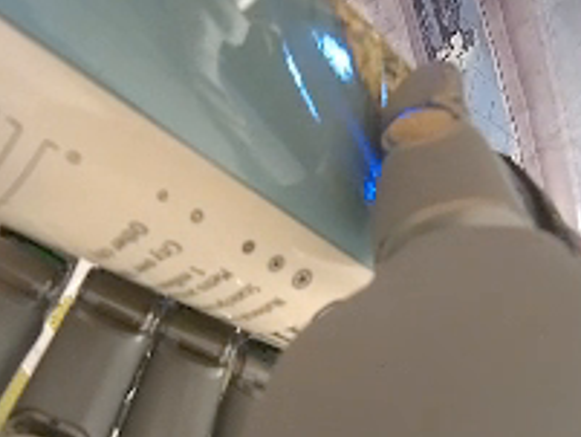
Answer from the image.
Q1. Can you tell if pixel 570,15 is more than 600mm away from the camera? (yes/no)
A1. Yes

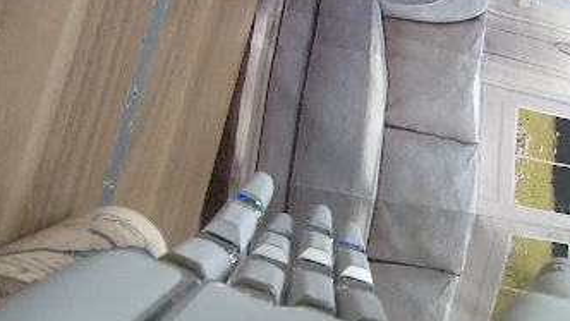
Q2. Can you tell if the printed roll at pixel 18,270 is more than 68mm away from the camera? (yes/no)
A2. Yes

